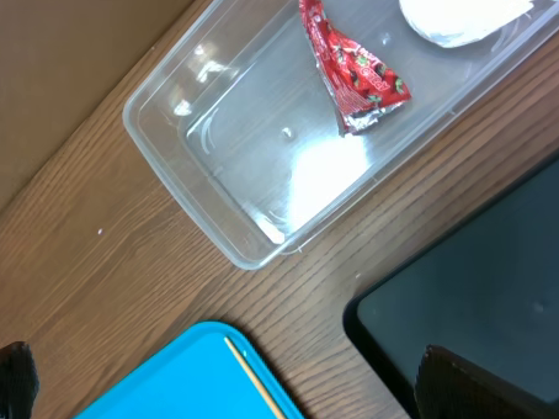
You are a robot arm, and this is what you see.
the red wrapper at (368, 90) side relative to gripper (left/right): right
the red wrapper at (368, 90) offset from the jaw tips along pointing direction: 12.0 inches
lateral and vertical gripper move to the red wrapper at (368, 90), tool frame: 5.0 inches right, then 1.1 inches up
